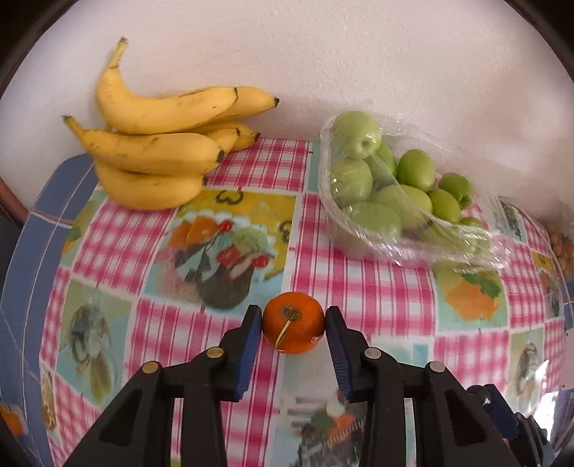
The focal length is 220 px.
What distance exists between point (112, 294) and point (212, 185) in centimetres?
14.1

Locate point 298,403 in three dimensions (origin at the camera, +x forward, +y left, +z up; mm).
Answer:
(121, -5, -100)

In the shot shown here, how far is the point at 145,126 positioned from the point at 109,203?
122 millimetres

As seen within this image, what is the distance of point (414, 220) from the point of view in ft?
0.42

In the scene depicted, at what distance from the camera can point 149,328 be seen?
0.14m

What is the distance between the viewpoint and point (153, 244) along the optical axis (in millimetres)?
169

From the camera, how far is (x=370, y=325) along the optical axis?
0.14 meters

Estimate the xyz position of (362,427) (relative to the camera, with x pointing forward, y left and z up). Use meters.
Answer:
(0.112, -0.050, -0.122)

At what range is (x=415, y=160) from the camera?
6.76 inches

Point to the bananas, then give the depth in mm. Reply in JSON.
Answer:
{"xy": [158, 144], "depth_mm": 137}

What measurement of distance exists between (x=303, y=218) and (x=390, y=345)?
0.400 feet

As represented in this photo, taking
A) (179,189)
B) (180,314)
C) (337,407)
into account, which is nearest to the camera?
(337,407)

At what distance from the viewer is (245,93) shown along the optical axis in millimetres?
155

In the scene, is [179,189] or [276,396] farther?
[179,189]

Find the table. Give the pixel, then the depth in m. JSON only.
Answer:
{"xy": [377, 287], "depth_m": 0.155}

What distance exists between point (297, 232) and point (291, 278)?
0.04m

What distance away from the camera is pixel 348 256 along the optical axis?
0.17 metres

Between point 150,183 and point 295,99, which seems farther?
point 295,99

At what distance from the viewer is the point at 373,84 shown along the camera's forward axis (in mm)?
156

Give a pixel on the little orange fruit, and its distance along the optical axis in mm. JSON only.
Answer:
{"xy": [293, 322], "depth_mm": 105}
